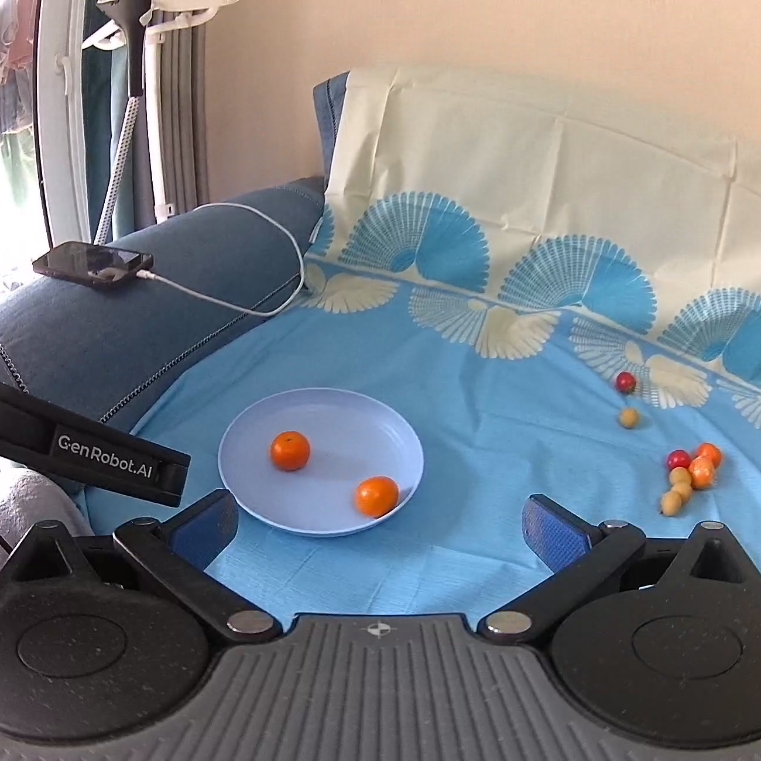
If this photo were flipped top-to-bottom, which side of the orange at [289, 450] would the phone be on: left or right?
Left.

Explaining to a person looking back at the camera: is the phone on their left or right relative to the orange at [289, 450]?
Right.

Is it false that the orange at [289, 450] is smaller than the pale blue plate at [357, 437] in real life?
No.

